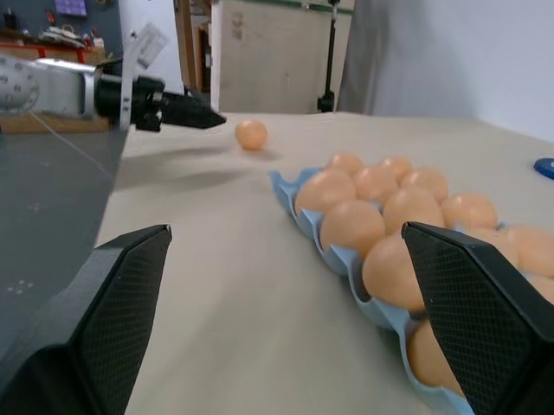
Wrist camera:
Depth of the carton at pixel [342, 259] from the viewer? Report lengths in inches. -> approx. 7.9in
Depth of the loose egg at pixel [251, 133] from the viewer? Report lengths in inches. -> approx. 17.2in
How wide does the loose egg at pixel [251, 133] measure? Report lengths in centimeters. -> approx. 4.2cm
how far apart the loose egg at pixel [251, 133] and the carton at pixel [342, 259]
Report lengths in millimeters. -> approx. 275mm
